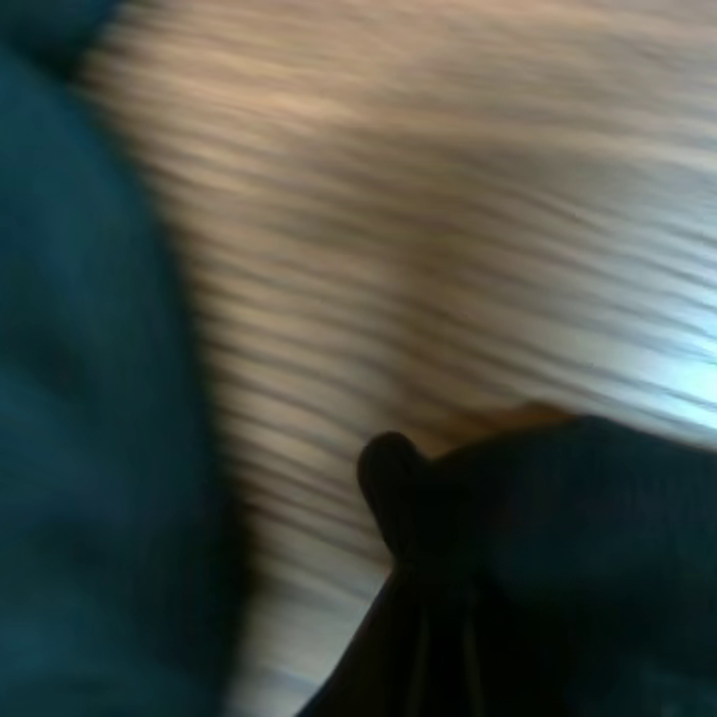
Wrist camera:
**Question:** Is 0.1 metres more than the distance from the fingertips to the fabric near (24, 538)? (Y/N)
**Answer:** Y.

